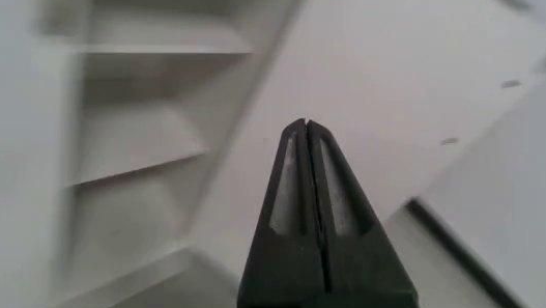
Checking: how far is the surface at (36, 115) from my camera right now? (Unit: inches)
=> Approx. 10.8 inches
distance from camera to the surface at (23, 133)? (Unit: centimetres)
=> Approx. 27.5 centimetres
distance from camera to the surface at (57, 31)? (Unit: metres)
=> Approx. 0.253 metres
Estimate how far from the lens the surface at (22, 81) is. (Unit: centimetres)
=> Approx. 25.2 centimetres
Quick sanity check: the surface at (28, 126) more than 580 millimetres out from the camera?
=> No
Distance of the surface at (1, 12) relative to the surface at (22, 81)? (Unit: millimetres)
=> Approx. 51 millimetres
